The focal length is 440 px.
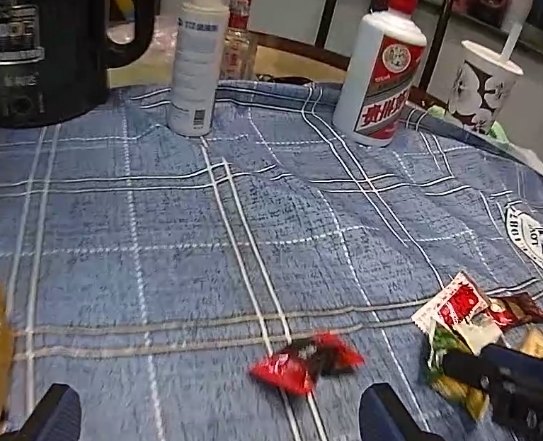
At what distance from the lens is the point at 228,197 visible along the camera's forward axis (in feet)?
1.144

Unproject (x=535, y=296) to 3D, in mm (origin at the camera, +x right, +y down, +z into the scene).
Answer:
(245, 60, 344)

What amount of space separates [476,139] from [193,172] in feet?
1.240

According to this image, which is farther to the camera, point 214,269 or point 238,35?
point 238,35

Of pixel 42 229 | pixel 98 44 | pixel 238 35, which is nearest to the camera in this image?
pixel 42 229

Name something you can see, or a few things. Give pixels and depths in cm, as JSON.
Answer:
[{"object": "white liquor bottle", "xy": [382, 73], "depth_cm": 43.2}, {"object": "small red candy", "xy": [304, 367], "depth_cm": 21.9}, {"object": "paper cup", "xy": [481, 83], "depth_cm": 48.6}, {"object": "black kettle", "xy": [53, 16], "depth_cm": 33.1}, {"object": "white spray bottle", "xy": [198, 55], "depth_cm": 36.6}]

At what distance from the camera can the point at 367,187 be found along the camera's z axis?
0.412 m

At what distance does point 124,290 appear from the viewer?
0.834 ft

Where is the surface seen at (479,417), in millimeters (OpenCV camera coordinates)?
(134, 117, 230)

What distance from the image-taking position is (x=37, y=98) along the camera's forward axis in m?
0.365

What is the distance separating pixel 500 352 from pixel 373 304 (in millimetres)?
96

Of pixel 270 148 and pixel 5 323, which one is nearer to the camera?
pixel 5 323

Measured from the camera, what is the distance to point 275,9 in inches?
53.48

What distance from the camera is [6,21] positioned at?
0.310 metres

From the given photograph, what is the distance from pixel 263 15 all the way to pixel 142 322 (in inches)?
53.88

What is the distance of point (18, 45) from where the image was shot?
0.328 metres

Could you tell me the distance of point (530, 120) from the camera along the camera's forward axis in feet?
4.368

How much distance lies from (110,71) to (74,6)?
5.68 inches
